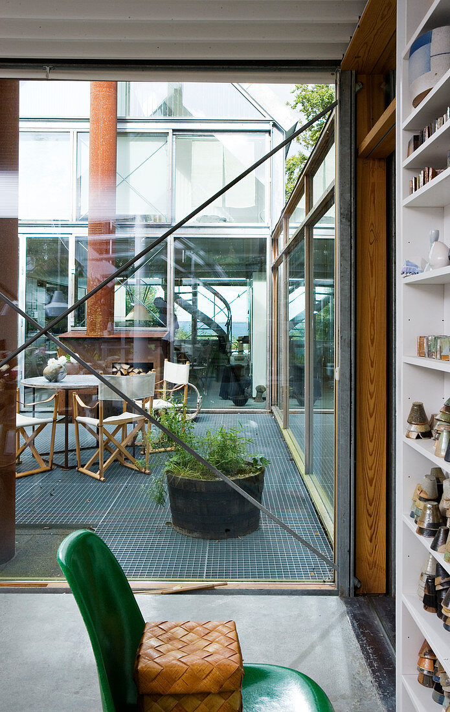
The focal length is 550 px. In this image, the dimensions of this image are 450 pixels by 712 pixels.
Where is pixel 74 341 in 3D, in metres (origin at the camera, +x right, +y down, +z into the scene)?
(-0.78, -0.08, 2.87)

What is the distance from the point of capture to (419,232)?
168 cm

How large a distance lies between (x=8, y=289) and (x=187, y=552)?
5.45ft

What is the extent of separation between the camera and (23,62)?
110 inches

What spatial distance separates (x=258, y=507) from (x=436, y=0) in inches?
88.1

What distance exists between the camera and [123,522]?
9.43 feet

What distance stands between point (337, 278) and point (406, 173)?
1085 millimetres

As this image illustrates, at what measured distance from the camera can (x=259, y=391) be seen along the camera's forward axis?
2896 millimetres

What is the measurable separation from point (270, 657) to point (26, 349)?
6.18 ft

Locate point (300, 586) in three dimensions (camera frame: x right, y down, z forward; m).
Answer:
(0.38, 1.16, 2.79)

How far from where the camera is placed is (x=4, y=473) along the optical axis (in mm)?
2971

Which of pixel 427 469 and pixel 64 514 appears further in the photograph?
pixel 64 514

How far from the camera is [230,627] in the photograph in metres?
1.35

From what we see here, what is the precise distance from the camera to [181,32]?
2545 mm

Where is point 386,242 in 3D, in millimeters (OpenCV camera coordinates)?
(796, -559, 2727)

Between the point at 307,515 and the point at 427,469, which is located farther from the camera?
the point at 307,515

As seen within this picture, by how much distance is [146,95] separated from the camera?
287 centimetres

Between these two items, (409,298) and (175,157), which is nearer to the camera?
(409,298)

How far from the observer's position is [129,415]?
2904mm

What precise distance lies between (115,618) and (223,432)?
1.66 m

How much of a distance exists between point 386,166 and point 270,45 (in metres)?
0.80
